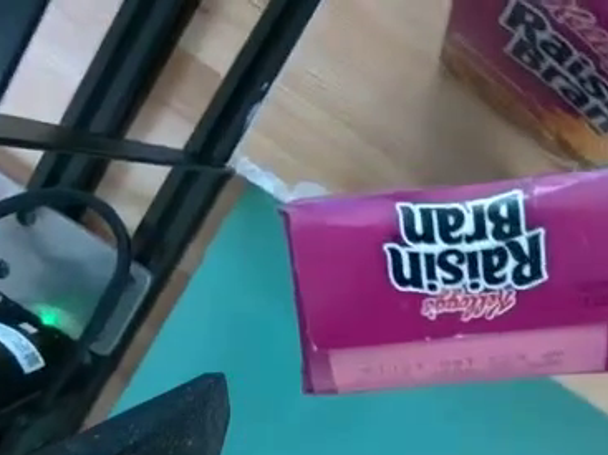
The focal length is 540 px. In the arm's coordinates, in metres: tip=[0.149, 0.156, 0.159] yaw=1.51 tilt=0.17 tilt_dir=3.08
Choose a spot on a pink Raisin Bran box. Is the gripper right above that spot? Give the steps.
Pink Raisin Bran box: pixel (469, 282)
Going straight down, the gripper lands at: (433, 396)
Gap right in the image ≈ 0.006 m
Gap up in the image ≈ 0.023 m
Image right, in the arm's axes = (cos(yaw), sin(yaw)) = (cos(1.51), sin(1.51)) = (0.061, 0.998)
Image up, in the arm's axes = (-sin(yaw), cos(yaw)) = (-0.998, 0.061)
Move = gap right * image right + gap up * image up = 0.006 * (0.061, 0.998) + 0.023 * (-0.998, 0.061) = (-0.023, 0.007) m
New position = tip + move = (0.149, 0.156) + (-0.023, 0.007) = (0.126, 0.163) m
Length of the move = sqrt((-0.023)^2 + 0.007^2) = 0.024 m
Lined up (within 0.02 m)? 0.024 >= 0.02, so no
